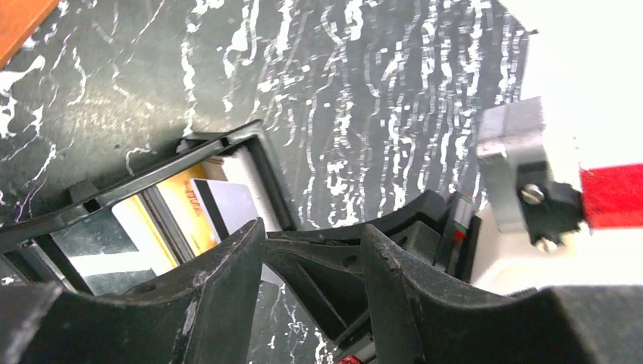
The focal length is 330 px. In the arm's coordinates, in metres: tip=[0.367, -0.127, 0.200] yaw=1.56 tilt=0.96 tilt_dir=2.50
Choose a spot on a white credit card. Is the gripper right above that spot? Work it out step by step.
White credit card: pixel (226, 200)
Going straight down, the gripper lands at: (229, 198)
Error right in the picture ≈ -0.001 m
Error up in the picture ≈ -0.002 m
Picture right, in the arm's axes = (cos(yaw), sin(yaw)) = (cos(1.56), sin(1.56)) = (0.011, 1.000)
Picture up, in the arm's axes = (-sin(yaw), cos(yaw)) = (-1.000, 0.011)
Move = error right × picture right + error up × picture up = -0.001 × (0.011, 1.000) + (-0.002) × (-1.000, 0.011) = (0.002, -0.001) m
Goal = tip + move = (0.367, -0.127) + (0.002, -0.001) = (0.369, -0.128) m
Length of the move = √(0.002² + (-0.001)²) = 0.002 m
Lined up (within 0.02 m)? 0.002 < 0.02, so yes
